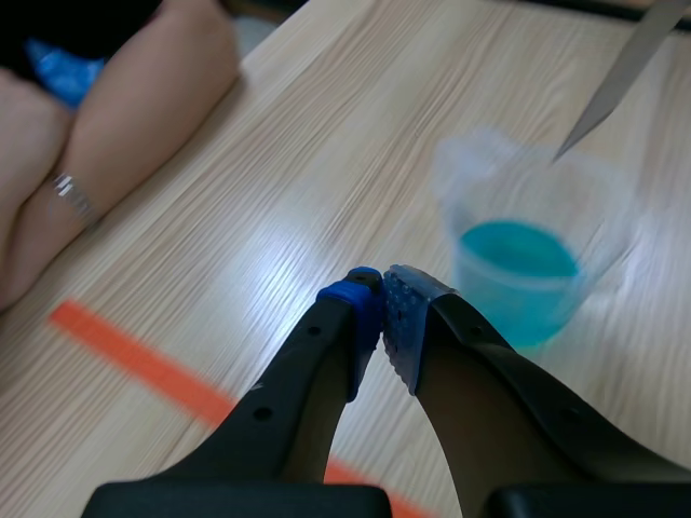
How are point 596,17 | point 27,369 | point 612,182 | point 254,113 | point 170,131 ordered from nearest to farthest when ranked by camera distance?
point 27,369 < point 612,182 < point 170,131 < point 254,113 < point 596,17

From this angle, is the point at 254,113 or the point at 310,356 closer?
the point at 310,356

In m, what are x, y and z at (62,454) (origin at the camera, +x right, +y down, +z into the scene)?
(-0.169, 0.110, 0.247)

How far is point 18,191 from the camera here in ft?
0.921

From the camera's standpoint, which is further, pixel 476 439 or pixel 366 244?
pixel 366 244

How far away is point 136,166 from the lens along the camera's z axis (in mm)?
345

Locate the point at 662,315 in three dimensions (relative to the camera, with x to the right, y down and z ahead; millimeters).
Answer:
(202, 31, 270)

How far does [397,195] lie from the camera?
0.341m

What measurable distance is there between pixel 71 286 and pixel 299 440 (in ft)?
1.045

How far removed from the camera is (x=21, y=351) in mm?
284

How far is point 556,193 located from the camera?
0.335 metres

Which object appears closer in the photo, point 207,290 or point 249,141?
point 207,290

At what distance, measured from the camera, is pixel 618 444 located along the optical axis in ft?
0.183

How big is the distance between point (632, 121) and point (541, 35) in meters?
0.156

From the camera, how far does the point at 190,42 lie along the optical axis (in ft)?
1.196

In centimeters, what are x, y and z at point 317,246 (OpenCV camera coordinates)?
(-2.3, -1.6, 31.8)

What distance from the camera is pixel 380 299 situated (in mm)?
106

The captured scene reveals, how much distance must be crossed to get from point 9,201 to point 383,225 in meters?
0.255

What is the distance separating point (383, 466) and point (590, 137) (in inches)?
12.55

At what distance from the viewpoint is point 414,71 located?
431 millimetres

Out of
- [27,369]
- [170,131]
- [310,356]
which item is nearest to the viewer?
[310,356]

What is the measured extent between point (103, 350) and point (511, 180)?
28.3 cm

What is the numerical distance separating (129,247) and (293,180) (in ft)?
0.458
